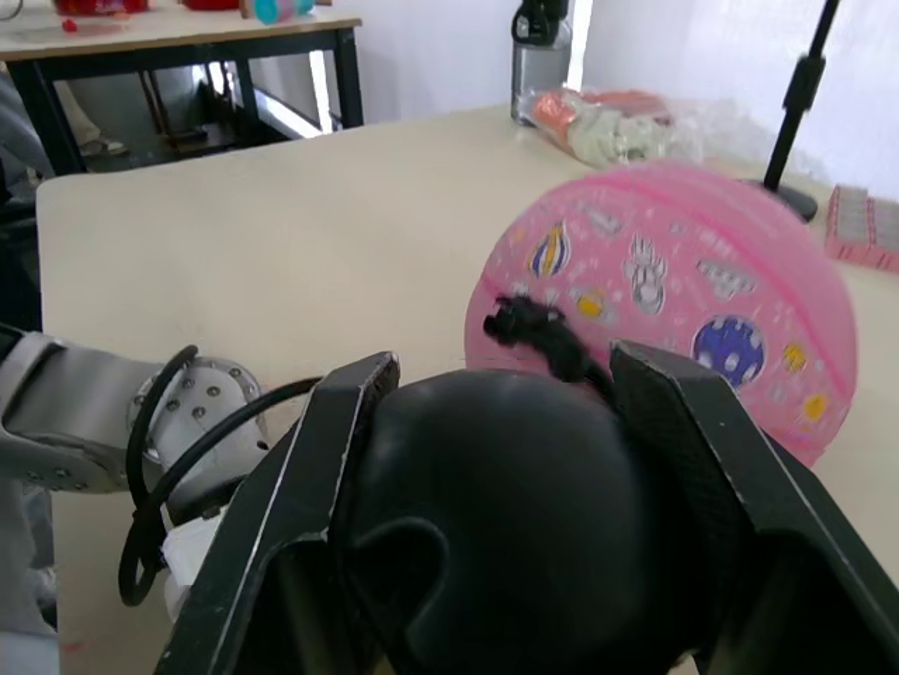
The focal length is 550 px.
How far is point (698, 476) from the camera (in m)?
0.07
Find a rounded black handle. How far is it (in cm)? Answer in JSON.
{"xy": [493, 519], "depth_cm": 6.2}
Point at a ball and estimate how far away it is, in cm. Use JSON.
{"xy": [673, 281], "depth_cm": 19.9}
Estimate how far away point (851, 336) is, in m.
0.23
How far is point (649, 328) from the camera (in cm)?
19.8
